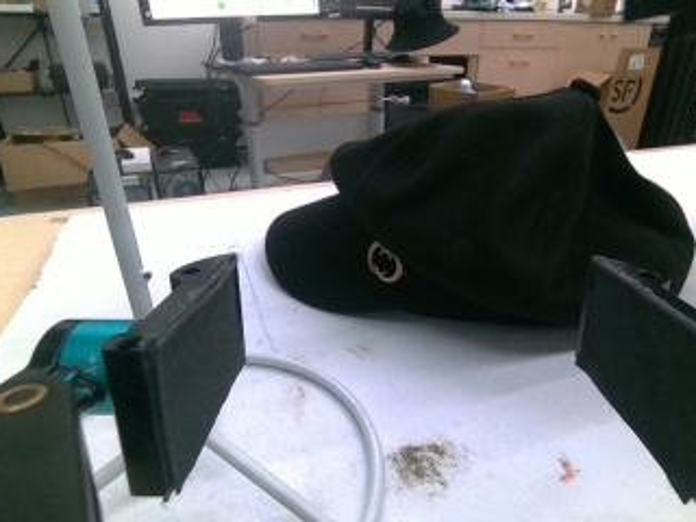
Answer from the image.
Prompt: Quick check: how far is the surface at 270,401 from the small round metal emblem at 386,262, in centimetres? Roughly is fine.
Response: 10

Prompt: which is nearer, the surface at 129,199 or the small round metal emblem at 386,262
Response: small round metal emblem at 386,262

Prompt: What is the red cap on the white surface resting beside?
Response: The cap is black, not red; it's beside the gripper jaws.

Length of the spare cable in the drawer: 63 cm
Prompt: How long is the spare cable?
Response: The spare cable is 63 cm long.

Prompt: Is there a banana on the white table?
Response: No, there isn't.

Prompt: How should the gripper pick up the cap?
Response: Grip the soft fabric gently and lift slowly so it isn't crushed.

